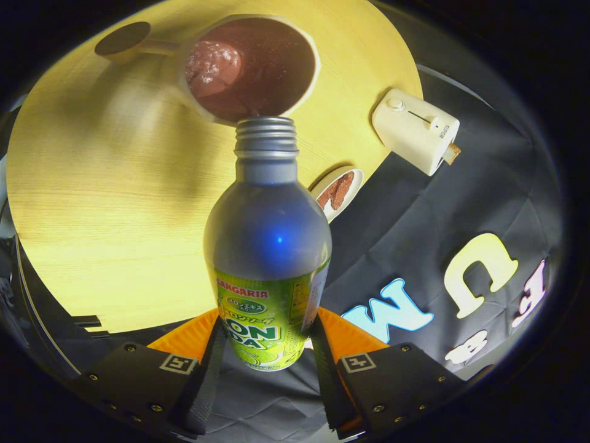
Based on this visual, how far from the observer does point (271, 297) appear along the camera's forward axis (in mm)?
82

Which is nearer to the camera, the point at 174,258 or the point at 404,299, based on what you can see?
the point at 174,258

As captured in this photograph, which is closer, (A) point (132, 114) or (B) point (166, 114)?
(A) point (132, 114)

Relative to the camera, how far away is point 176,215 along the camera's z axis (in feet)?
0.850

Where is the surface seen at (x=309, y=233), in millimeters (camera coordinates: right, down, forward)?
(6, 6, 82)

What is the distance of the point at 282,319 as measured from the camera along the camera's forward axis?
91 mm

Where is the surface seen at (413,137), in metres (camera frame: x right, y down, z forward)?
(0.230, -0.181, 0.299)

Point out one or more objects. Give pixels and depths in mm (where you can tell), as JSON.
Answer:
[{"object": "round wooden table", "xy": [73, 203]}, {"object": "uncapped bottle", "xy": [267, 247], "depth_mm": 74}, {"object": "cup", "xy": [251, 67]}]

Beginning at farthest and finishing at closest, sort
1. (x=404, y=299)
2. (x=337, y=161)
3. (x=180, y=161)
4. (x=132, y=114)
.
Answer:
1. (x=404, y=299)
2. (x=337, y=161)
3. (x=180, y=161)
4. (x=132, y=114)

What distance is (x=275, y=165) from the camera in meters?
0.078

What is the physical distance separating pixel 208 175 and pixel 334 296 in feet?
2.366

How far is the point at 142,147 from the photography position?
0.523ft

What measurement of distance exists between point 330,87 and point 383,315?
2.733 feet

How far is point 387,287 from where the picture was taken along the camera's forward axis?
0.666 meters

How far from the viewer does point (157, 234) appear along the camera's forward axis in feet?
0.841

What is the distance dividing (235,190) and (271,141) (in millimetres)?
28

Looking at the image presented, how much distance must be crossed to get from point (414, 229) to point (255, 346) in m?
0.697

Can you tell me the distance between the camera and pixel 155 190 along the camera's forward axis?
209 mm
